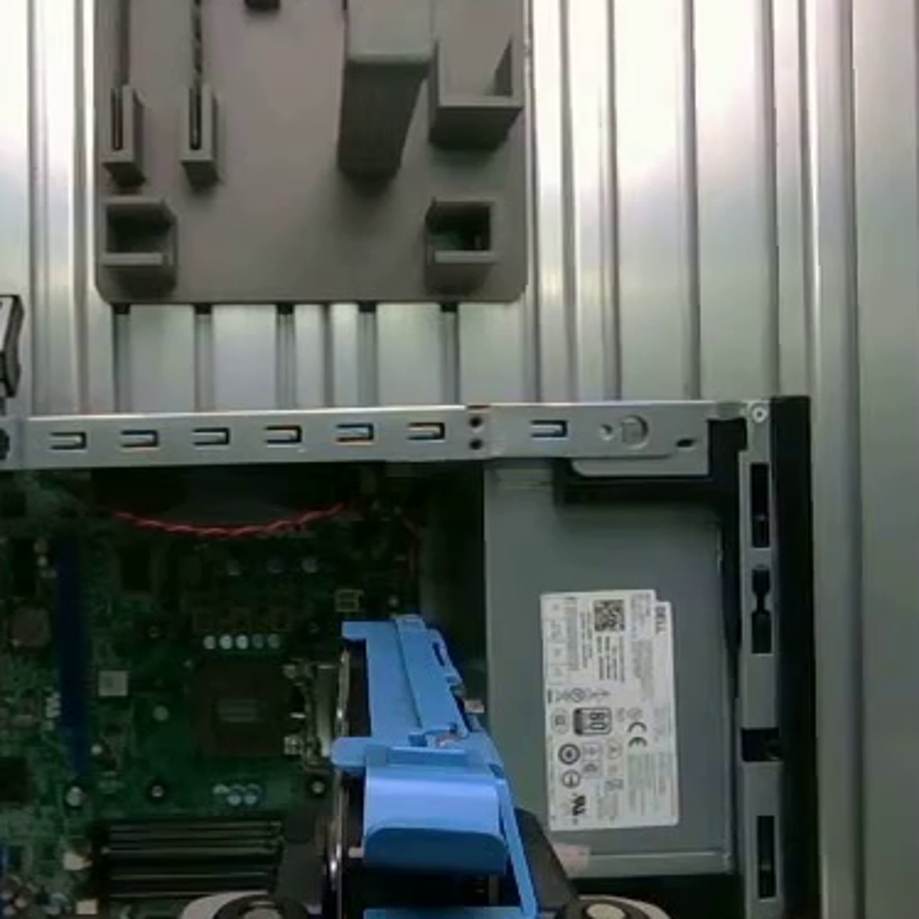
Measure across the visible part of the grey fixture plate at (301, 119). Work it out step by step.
True size ~ 19.4 cm
Edge pixels: (99, 88), (524, 88)
Apparent size = 524 - 99 = 425 px
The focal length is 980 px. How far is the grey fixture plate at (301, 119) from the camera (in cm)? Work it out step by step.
Distance from the camera = focal length * true size / apparent size = 980 * 19.4 / 425 = 44.7 cm
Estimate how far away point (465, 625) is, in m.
0.364
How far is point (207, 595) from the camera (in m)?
0.453
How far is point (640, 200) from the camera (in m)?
0.473
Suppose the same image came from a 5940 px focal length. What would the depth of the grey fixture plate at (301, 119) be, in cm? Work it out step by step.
Distance from the camera = focal length * true size / apparent size = 5940 * 19.4 / 425 = 271.1 cm
